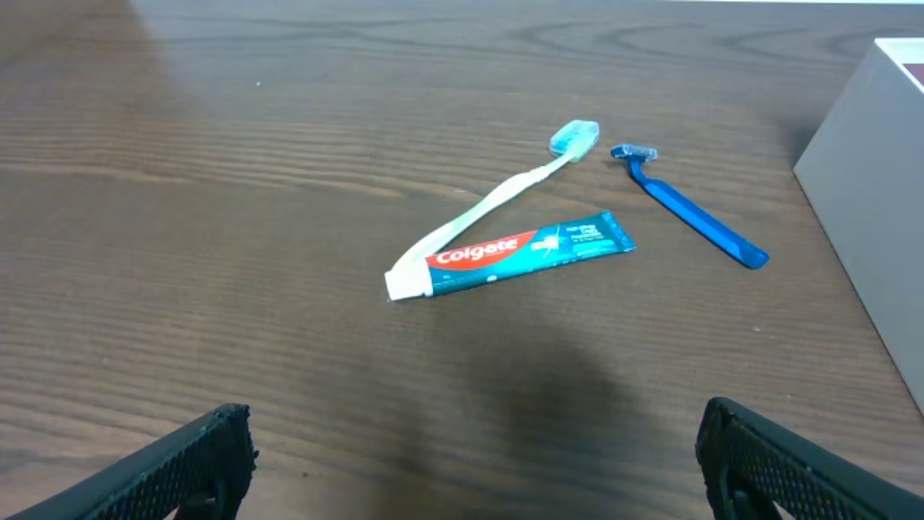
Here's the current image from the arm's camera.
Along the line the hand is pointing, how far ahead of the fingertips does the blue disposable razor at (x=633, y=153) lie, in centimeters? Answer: Approx. 25.3 cm.
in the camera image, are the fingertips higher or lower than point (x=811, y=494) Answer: Higher.
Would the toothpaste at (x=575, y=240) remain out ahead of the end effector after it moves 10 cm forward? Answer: Yes.
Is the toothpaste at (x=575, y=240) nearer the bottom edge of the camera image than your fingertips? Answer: No.
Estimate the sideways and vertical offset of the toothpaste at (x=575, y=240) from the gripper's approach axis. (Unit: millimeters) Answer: Right: 64 mm, down: 38 mm.
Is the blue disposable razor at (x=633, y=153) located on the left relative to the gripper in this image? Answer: No.
